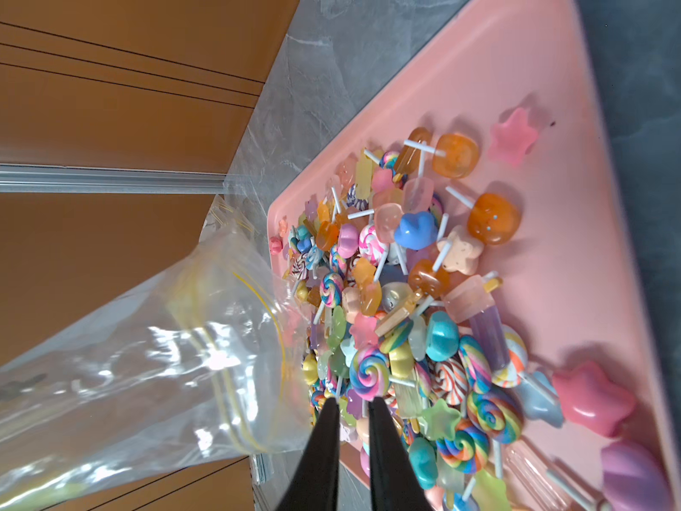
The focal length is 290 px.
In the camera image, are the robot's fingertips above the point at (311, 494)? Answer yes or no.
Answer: yes
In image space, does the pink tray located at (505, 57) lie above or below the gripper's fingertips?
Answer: above
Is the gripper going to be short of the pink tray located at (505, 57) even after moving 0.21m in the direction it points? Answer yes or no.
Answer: no
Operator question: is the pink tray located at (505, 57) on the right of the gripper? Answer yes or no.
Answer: yes
